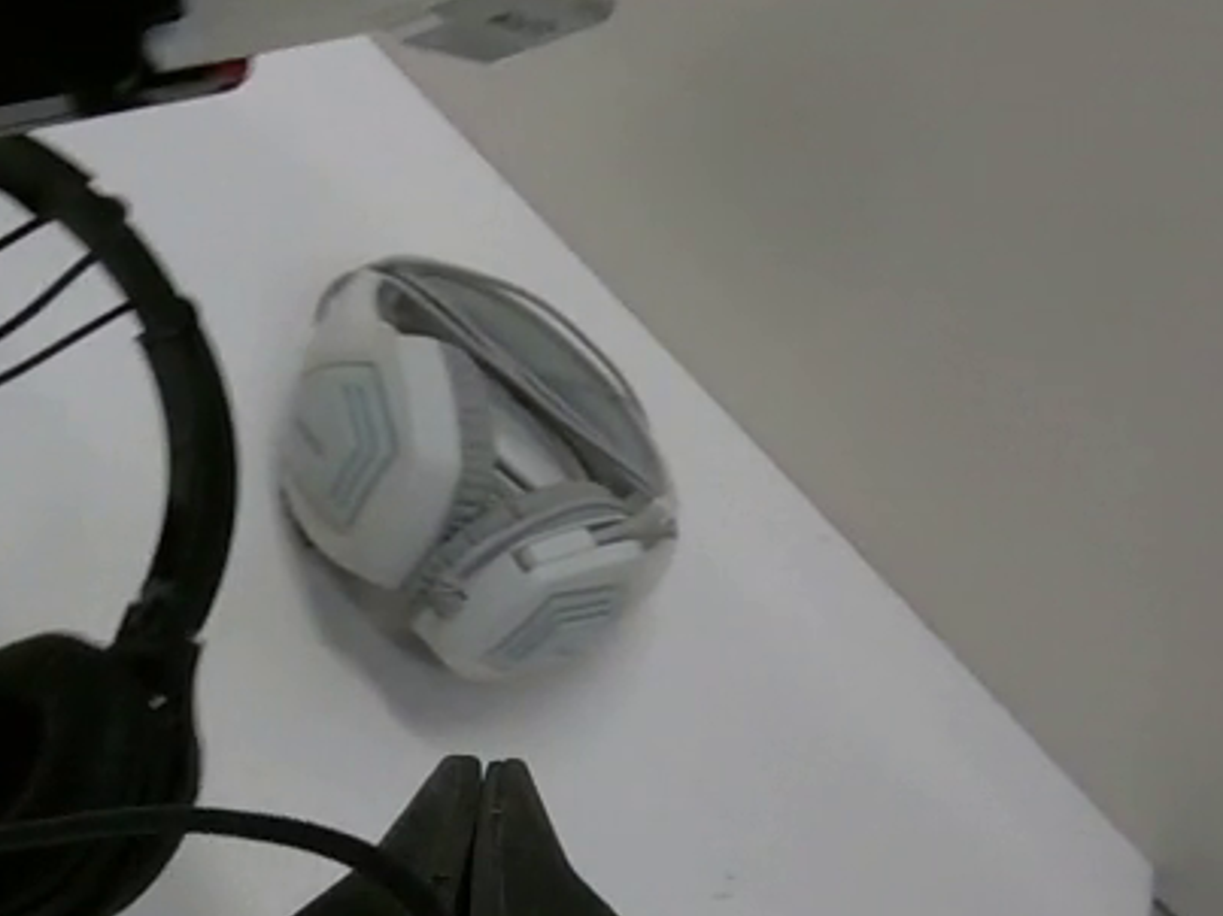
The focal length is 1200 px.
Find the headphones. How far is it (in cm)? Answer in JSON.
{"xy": [471, 459], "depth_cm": 44.8}
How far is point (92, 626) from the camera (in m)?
0.430
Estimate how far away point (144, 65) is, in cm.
15.8
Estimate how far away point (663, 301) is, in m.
0.716
